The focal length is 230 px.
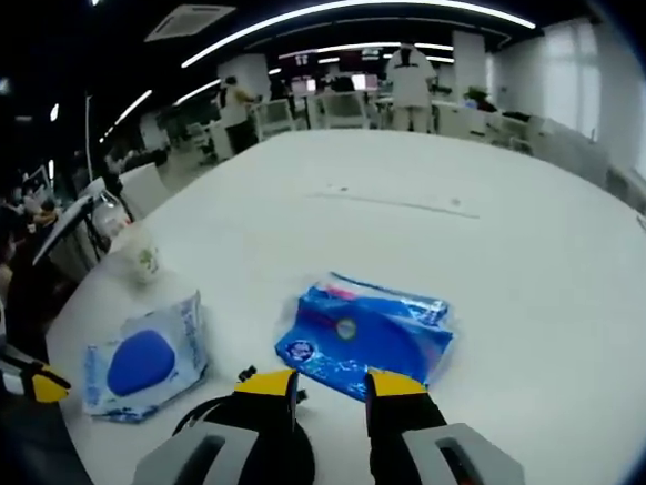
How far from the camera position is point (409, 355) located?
161 mm

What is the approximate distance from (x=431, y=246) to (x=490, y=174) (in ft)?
1.17

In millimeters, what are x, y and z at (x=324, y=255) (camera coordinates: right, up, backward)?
(2, -16, -286)

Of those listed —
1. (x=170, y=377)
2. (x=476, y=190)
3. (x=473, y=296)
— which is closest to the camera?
(x=170, y=377)

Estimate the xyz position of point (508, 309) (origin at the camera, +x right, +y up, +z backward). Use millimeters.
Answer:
(195, -65, -183)

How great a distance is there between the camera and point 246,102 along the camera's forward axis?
2639 millimetres

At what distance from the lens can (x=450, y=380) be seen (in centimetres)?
14.6

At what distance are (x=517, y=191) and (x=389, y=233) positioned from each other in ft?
1.18

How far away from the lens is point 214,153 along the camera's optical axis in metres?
3.42

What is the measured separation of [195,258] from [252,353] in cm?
20.0

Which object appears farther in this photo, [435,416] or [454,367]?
[454,367]

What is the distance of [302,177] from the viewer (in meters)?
0.51

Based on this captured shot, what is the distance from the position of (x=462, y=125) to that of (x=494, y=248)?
2.84m

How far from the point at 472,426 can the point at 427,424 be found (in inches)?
4.78

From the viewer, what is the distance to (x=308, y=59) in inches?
100.05

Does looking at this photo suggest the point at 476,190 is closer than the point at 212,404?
No

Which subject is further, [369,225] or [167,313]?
[369,225]

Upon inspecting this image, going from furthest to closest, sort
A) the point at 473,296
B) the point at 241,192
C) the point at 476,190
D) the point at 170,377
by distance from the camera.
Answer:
the point at 241,192, the point at 476,190, the point at 473,296, the point at 170,377

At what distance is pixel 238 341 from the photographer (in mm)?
203

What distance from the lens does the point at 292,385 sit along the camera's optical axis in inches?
3.24

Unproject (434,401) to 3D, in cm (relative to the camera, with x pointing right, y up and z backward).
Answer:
(8.6, -12.0, -13.6)

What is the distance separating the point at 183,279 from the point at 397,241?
0.30m

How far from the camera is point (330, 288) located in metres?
0.24
